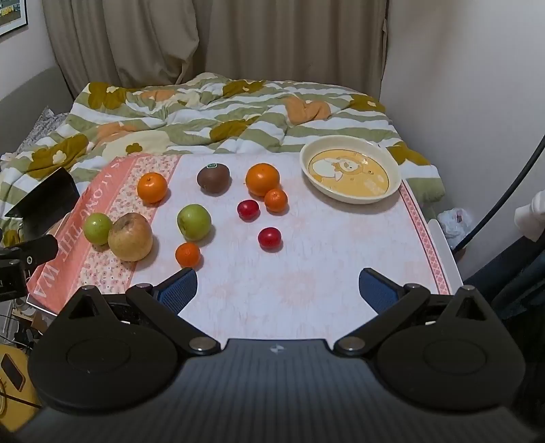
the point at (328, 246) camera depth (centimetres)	37
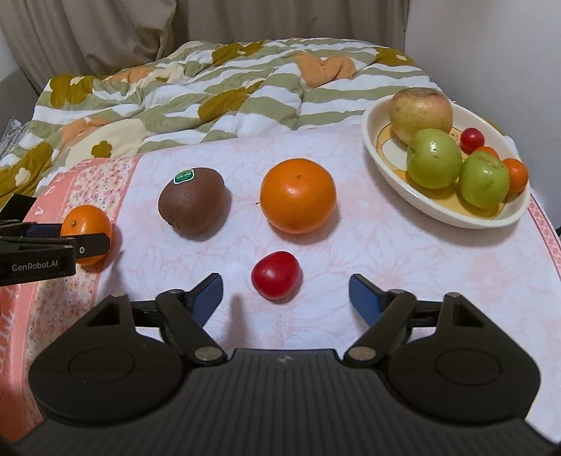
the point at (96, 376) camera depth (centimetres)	4
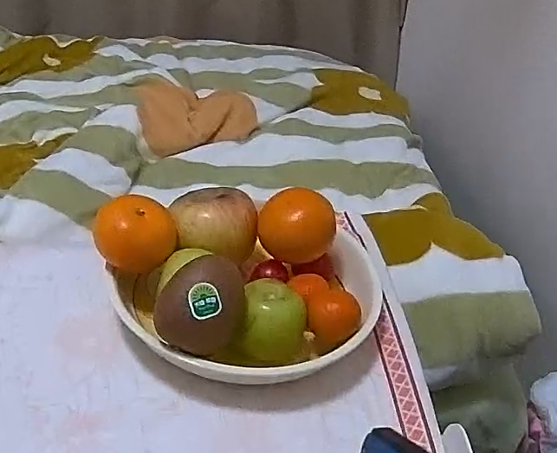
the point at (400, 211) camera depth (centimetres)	79
